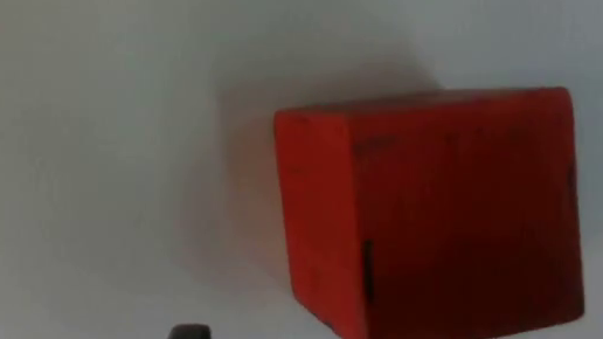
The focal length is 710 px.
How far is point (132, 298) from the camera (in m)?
0.179
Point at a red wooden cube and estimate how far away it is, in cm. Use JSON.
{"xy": [430, 203], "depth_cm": 13.9}
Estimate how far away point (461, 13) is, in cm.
19.3
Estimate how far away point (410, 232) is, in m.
0.139
